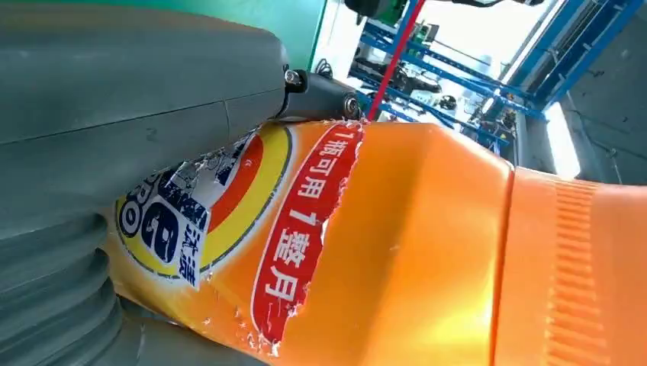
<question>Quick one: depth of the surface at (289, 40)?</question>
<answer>0.713 meters</answer>
